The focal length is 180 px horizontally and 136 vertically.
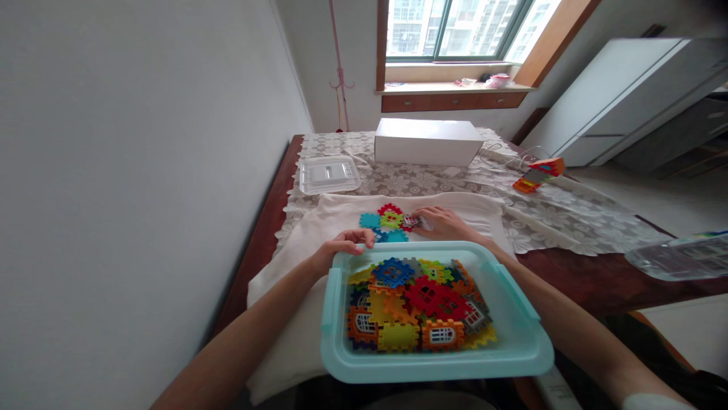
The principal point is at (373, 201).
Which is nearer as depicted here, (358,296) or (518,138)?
(358,296)

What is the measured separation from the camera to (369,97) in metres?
1.533

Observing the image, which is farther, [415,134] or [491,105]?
[491,105]

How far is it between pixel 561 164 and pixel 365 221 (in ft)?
1.811

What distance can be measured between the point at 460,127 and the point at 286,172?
65.2 centimetres

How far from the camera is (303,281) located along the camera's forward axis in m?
0.293

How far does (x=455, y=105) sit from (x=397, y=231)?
215.4cm

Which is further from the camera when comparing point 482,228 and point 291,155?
point 291,155

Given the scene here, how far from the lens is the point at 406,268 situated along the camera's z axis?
0.284m

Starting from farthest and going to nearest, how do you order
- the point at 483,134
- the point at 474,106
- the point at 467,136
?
the point at 474,106
the point at 483,134
the point at 467,136

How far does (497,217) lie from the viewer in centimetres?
47.2

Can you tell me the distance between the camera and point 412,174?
0.617 metres

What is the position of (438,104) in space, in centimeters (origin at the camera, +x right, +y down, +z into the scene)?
(65.9, -130.0, 181.9)

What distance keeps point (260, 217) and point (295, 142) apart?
0.527 m

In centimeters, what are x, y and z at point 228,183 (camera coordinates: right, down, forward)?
(-34.9, -5.9, 43.3)

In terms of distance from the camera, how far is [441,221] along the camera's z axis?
386 mm

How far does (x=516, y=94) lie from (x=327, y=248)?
8.656ft

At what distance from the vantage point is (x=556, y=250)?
410 mm

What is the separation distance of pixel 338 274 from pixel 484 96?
2.469 meters

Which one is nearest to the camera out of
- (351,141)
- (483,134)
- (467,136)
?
(467,136)

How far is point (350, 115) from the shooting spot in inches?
61.01

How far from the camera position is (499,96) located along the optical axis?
72.70 inches

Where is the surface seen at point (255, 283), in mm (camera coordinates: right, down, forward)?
(-223, 204, 340)
